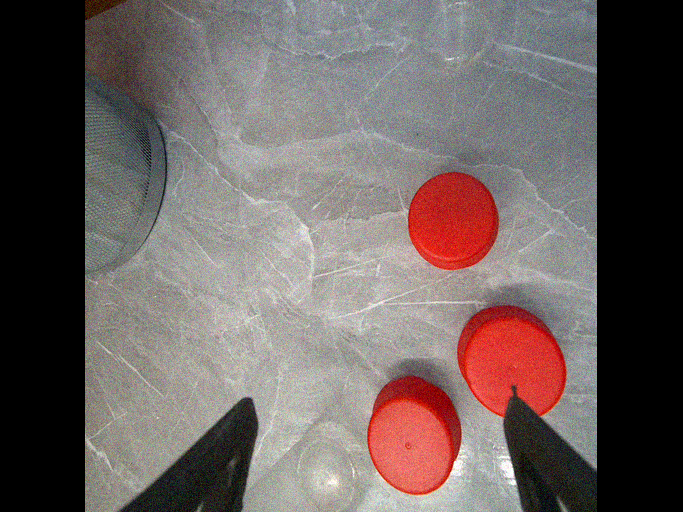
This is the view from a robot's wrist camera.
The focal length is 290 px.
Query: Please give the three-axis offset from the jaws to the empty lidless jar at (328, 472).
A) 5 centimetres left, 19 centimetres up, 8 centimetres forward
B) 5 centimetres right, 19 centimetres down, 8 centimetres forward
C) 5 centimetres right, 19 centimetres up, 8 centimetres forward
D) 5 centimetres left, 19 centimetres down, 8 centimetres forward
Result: D
